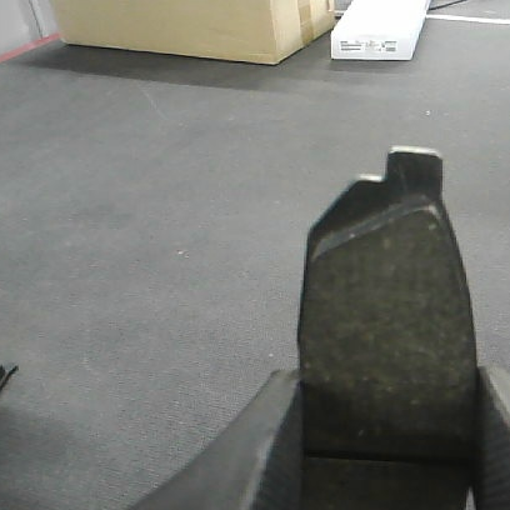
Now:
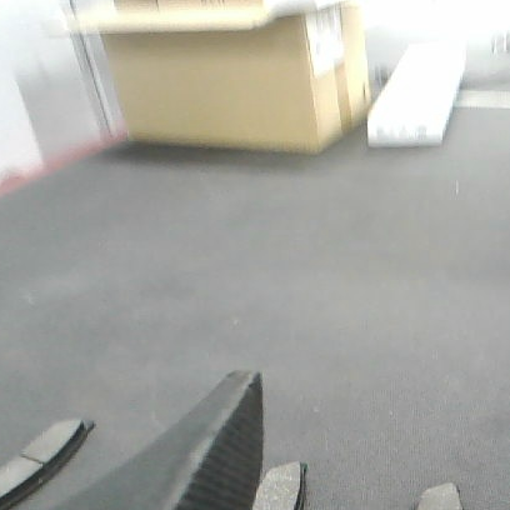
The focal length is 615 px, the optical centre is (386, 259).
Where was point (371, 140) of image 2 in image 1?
[335, 51]
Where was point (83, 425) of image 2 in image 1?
[2, 369]
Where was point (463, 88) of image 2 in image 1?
[434, 1]
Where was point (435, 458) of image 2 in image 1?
hidden
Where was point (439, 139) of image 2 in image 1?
[409, 54]
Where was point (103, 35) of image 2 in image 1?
out of view
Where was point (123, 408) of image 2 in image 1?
[50, 350]
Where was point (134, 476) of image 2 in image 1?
on the gripper
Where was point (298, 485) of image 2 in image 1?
hidden
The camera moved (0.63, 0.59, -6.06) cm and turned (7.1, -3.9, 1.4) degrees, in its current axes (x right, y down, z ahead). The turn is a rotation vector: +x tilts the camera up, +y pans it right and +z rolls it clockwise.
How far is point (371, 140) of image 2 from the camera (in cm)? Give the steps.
In image 1: (335, 51)
Lens distortion: small
Without the rotation = (335, 51) rotated by (-7.1, 3.9, -1.4) degrees = (374, 134)
Parallax in y = 134 − 140 = -6 px, too small to triangulate
Depth by eye ≈ 116.3 cm
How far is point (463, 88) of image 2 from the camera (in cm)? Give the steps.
In image 1: (434, 1)
Lens distortion: small
Without the rotation = (434, 1) rotated by (-7.1, 3.9, -1.4) degrees = (468, 84)
Parallax in x = 468 − 463 = 5 px, too small to triangulate
Depth by eye ≈ 148.4 cm
